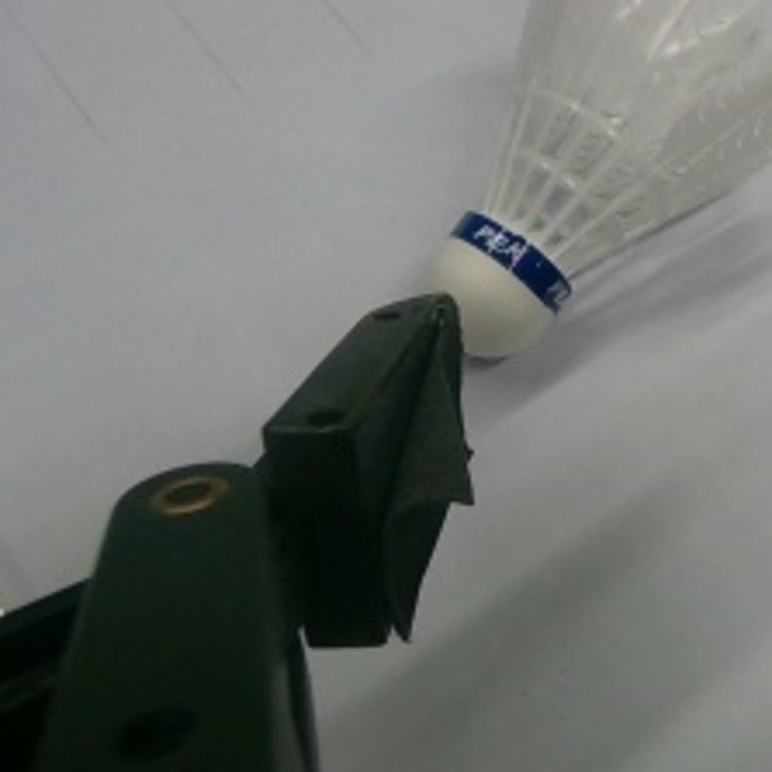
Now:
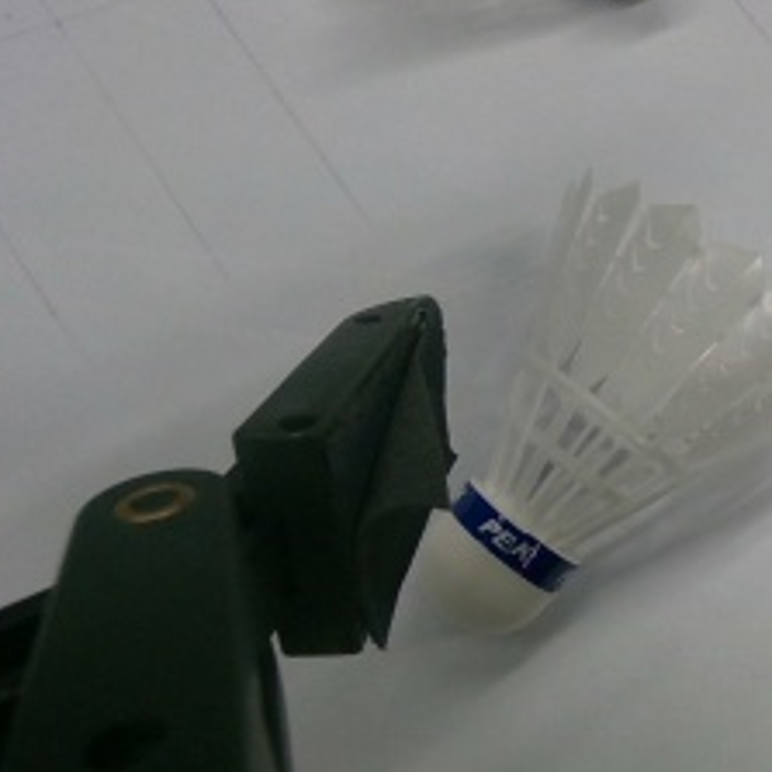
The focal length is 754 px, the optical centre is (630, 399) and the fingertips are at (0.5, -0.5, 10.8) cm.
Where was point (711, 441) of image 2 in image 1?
[699, 172]
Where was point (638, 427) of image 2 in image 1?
[640, 155]
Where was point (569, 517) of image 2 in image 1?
[566, 233]
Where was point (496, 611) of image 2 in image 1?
[503, 325]
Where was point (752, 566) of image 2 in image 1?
[746, 328]
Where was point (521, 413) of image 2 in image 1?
[525, 144]
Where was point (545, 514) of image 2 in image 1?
[543, 229]
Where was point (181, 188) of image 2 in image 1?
[200, 26]
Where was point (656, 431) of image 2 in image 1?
[655, 159]
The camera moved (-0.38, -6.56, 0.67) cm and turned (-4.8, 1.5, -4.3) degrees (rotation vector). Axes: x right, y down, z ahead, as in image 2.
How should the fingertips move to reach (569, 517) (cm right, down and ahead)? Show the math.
In image 1: (566, 233)
Lens distortion: small
With the camera's turn undone = (566, 233) rotated by (4.8, -1.5, 4.3) degrees = (560, 160)
Parallax in y = 160 - 517 = -357 px
Pixels from centre = 160 - 399 = -239 px
Depth = (focal length * move down - pixels from centre * move ahead) / parallax = (754 * (-6.56) - (-239) * 0.67) / (-357) = (-4946.24 - (-160.13)) / (-357) = -4786.11 / (-357) = 13.4 cm
Right of the camera = (x - centre x) * depth / focal length = (569 - 630) * 13.4 / 754 = -1.1 cm
Down from the camera = (y - centre y) * depth / focal length = (517 - 399) * 13.4 / 754 = 2.1 cm
From the fingertips = (right, down, depth) - fingertips = (-1.1, 2.1, 13.4) - (0.5, -0.5, 10.8) = (-1.6, 2.6, 2.6) cm
Would closing now pinch that exact spot? no
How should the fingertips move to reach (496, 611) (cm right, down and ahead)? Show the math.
In image 1: (503, 325)
Lens distortion: small
With the camera's turn undone = (503, 325) rotated by (4.8, -1.5, 4.3) degrees = (489, 250)
Parallax in y = 250 - 611 = -361 px
Pixels from centre = 250 - 399 = -149 px
Depth = (focal length * move down - pixels from centre * move ahead) / parallax = (754 * (-6.56) - (-149) * 0.67) / (-361) = (-4946.24 - (-99.83)) / (-361) = -4846.41 / (-361) = 13.4 cm
Right of the camera = (x - centre x) * depth / focal length = (496 - 630) * 13.4 / 754 = -2.4 cm
Down from the camera = (y - centre y) * depth / focal length = (611 - 399) * 13.4 / 754 = 3.8 cm
From the fingertips = (right, down, depth) - fingertips = (-2.4, 3.8, 13.4) - (0.5, -0.5, 10.8) = (-2.9, 4.3, 2.6) cm
Would closing now pinch that exact spot? no
